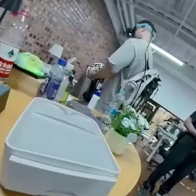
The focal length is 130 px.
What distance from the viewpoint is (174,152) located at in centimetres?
120.7

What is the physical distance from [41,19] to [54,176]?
212.9cm

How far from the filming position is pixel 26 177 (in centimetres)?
16.3

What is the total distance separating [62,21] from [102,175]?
2403 mm

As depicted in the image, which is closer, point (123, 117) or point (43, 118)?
point (43, 118)

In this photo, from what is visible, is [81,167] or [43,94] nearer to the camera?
[81,167]

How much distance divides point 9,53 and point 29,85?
164 mm

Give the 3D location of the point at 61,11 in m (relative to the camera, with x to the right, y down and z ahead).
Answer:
(-0.567, -1.311, 1.964)

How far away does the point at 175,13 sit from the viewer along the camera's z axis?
7.294 ft

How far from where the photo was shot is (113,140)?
0.47 meters

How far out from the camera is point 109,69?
3.320 feet

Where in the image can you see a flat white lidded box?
(61,150)

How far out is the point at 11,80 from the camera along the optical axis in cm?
59.6

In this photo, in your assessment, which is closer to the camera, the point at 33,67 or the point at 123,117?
the point at 123,117

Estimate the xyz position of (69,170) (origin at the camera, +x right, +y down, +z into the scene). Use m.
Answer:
(-0.046, 0.106, 0.184)

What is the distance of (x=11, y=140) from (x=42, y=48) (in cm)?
221.7

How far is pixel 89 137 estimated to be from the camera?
1.016ft

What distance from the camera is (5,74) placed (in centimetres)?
52.0
